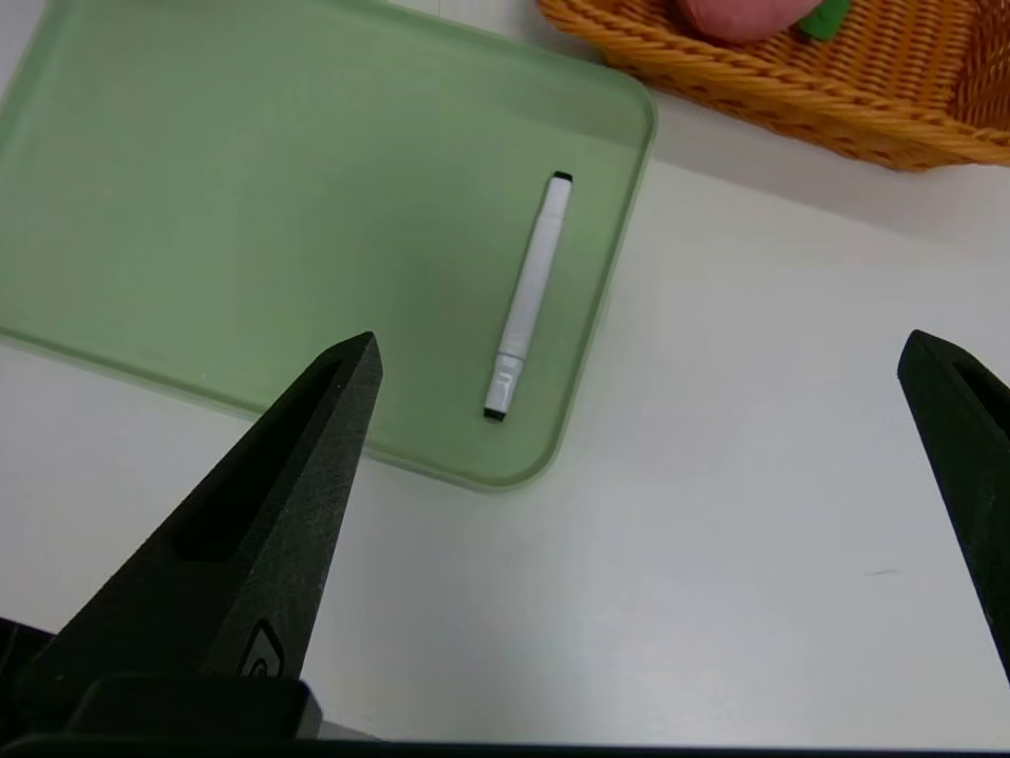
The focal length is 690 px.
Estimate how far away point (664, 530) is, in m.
0.389
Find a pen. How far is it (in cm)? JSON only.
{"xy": [528, 295], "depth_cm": 39.4}
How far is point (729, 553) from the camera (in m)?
0.388
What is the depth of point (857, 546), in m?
0.392
